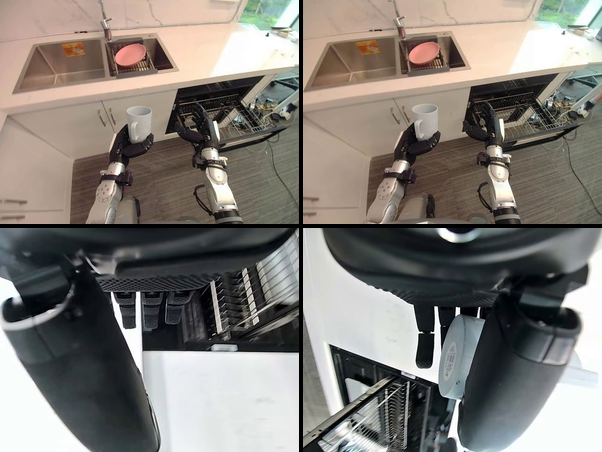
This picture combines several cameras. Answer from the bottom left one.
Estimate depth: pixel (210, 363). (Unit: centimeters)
44.4 centimeters, roughly.
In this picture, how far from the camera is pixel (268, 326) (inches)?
It's 18.7 inches away.
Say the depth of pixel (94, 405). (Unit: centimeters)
It's about 6.2 centimeters away.
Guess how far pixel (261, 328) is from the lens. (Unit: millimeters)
Close to 488 millimeters.
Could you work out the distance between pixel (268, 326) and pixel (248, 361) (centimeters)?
Close to 10.2 centimeters.
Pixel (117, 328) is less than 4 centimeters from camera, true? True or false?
false
